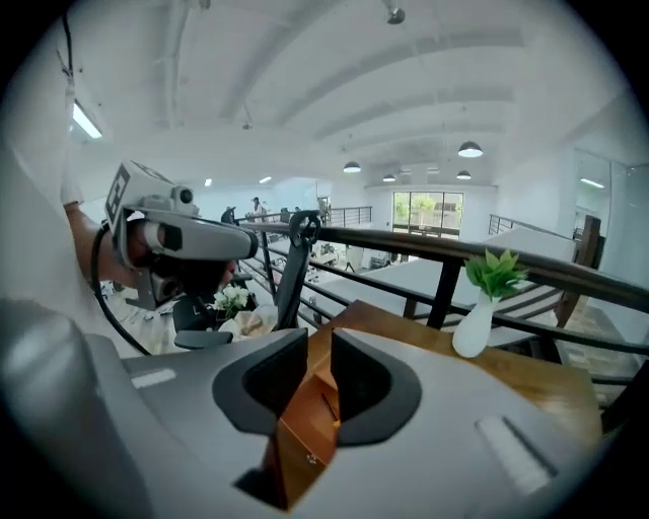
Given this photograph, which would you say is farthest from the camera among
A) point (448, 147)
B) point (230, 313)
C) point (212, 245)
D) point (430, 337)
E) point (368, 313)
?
point (448, 147)

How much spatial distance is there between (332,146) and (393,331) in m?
6.121

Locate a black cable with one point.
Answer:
(113,320)

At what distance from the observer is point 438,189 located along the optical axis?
509.8 cm

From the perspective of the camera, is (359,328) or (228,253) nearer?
(228,253)

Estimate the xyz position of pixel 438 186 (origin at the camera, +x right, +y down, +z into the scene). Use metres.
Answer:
(4.767, -2.805, 5.013)

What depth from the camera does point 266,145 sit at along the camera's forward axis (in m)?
4.091

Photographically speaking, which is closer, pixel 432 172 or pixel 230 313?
pixel 230 313

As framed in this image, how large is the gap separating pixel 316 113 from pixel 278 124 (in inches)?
46.66

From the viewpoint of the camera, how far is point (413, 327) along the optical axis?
18.14 inches

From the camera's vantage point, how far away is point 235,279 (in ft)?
3.191

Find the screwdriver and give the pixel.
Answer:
(330, 408)

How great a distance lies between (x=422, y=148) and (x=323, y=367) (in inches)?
257.60

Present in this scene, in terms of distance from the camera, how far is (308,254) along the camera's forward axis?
0.562 metres

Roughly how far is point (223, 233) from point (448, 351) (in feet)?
1.974

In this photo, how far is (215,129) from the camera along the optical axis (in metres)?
2.790

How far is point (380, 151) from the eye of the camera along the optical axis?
4783mm

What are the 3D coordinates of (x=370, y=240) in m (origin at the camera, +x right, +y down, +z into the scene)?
(0.204, -0.059, 0.609)

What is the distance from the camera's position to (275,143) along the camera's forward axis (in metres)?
4.167
